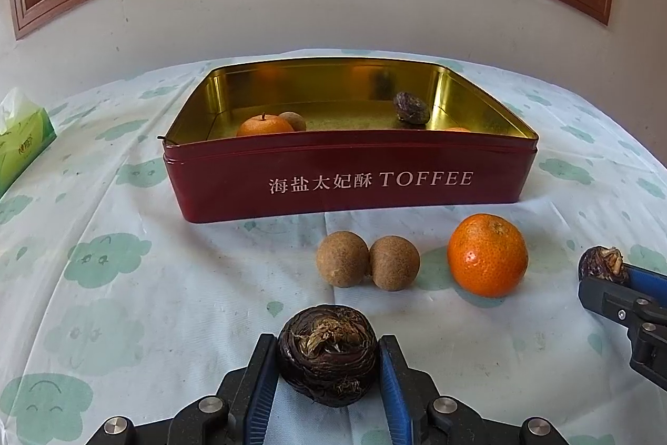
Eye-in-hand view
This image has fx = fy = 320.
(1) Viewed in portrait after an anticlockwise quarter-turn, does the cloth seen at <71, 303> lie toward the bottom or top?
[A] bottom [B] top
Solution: [A]
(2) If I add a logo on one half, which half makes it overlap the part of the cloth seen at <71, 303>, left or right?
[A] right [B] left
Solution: [B]
